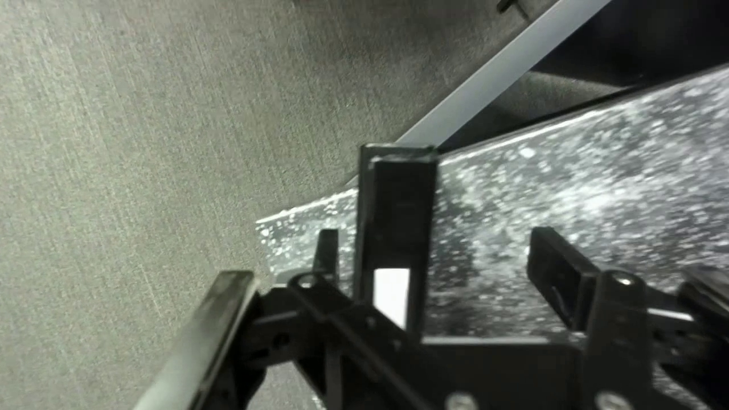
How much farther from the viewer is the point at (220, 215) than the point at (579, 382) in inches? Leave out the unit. 39.8
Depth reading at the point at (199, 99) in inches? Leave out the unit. 41.5
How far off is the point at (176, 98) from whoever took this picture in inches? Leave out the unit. 41.6
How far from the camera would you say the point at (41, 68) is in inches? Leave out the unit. 41.9
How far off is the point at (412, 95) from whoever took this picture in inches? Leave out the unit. 40.3
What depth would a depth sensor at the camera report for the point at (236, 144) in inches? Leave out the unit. 41.9
